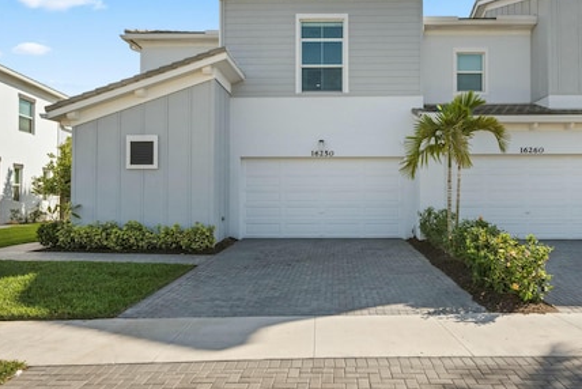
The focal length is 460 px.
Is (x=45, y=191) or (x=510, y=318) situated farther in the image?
(x=45, y=191)

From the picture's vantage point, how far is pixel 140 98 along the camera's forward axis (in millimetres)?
11692

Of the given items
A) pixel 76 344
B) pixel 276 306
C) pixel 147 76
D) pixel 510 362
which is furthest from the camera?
pixel 147 76

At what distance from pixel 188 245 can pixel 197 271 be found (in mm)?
2203

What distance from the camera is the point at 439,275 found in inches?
319

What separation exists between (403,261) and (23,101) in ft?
65.5

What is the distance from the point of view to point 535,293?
6.08m

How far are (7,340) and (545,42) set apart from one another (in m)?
14.0

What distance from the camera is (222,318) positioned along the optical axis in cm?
594

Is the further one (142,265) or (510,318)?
(142,265)

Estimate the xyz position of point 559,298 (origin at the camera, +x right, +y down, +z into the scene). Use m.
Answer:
(4.00, 1.55, 6.50)

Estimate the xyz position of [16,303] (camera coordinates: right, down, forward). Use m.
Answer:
(-3.70, 1.48, 6.64)

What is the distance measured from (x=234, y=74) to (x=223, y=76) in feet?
1.24

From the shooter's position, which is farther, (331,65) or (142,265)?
(331,65)

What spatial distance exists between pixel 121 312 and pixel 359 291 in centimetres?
342

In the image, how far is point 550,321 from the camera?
215 inches

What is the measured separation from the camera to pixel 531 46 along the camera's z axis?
43.7 ft

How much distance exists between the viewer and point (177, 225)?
37.4ft

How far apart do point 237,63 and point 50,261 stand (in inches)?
280

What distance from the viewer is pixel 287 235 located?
13.2 meters

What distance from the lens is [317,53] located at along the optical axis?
1318 centimetres

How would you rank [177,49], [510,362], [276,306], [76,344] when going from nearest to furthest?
[510,362] < [76,344] < [276,306] < [177,49]

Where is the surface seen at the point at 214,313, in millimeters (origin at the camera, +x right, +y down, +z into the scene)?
(-995, 1569, 6201)
